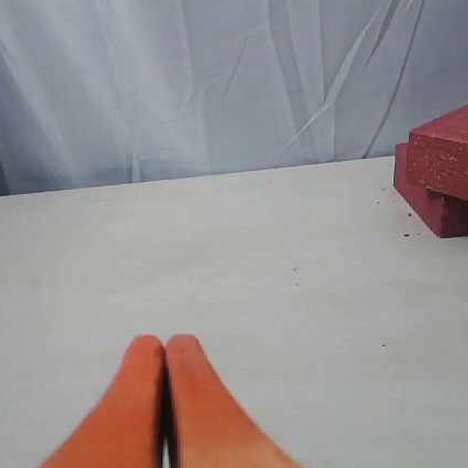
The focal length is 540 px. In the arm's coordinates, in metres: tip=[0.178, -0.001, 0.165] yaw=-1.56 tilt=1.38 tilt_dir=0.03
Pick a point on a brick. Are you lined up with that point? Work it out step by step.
Brick: at (460, 149)
Going straight down, the gripper lands: below the image
Gap right in the image ≈ 0.243 m
Gap up in the image ≈ 0.344 m
Image right, in the arm's axes = (cos(yaw), sin(yaw)) = (cos(-1.56), sin(-1.56)) = (0.011, -1.000)
Image up, in the arm's axes = (-sin(yaw), cos(yaw)) = (1.000, 0.011)
Move = gap right * image right + gap up * image up = 0.243 * (0.011, -1.000) + 0.344 * (1.000, 0.011) = (0.347, -0.239) m
Goal = tip + move = (0.178, -0.001) + (0.347, -0.239) = (0.525, -0.240) m
Distance to move = sqrt(0.347^2 + (-0.239)^2) = 0.421 m
Lined up (within 0.02 m)? 0.421 >= 0.02, so no
